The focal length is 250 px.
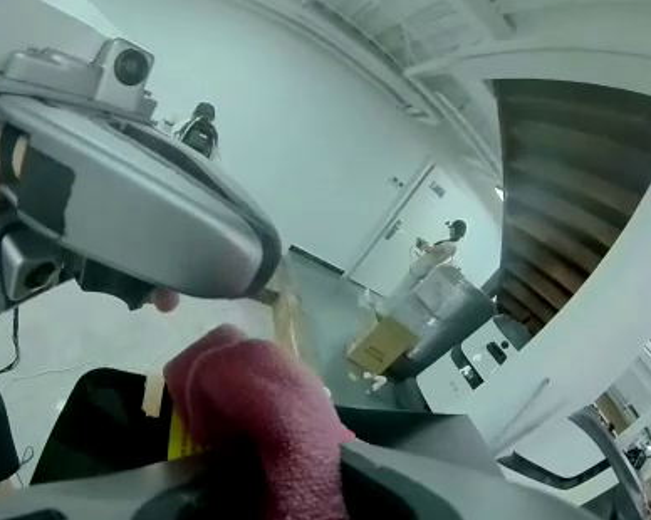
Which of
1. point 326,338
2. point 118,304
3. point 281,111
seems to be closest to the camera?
point 118,304

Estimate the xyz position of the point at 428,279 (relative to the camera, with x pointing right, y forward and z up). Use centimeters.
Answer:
(95.6, 230.4, -15.5)

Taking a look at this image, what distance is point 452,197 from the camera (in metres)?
3.561

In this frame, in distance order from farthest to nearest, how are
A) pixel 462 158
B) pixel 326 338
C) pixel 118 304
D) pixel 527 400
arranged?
1. pixel 462 158
2. pixel 326 338
3. pixel 118 304
4. pixel 527 400

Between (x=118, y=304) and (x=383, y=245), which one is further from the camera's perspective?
(x=383, y=245)

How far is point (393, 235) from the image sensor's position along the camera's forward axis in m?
3.643

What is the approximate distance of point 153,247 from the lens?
2.33 inches

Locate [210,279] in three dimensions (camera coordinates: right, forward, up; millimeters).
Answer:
(-32, 67, -5)

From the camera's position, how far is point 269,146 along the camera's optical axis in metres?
2.791

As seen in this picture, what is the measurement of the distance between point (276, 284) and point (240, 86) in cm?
212.6

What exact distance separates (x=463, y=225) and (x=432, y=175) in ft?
2.575

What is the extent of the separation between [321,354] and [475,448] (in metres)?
1.760

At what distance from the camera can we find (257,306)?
241.8cm

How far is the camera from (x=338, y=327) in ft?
7.927

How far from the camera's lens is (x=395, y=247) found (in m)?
3.735

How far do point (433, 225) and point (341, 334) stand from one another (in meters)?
2.329

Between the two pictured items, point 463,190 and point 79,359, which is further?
point 463,190

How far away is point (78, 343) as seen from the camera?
1.037 m

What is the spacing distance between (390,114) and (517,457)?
3.322 meters

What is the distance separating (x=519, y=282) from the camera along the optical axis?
8.146 ft

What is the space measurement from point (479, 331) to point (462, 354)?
0.204m

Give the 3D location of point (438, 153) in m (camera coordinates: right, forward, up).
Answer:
(1.481, 3.255, 1.431)

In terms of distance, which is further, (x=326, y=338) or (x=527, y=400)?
(x=326, y=338)
